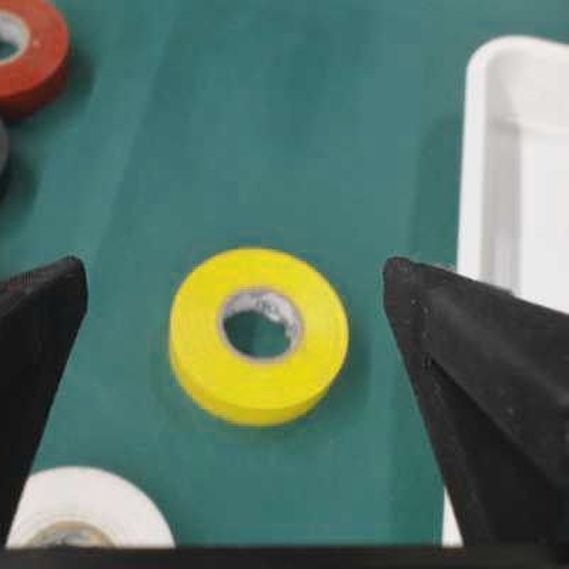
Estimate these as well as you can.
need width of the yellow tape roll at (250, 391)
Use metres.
About 0.071 m
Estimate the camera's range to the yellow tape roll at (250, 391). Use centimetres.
About 35.5 cm
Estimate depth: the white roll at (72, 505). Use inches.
About 12.9 in
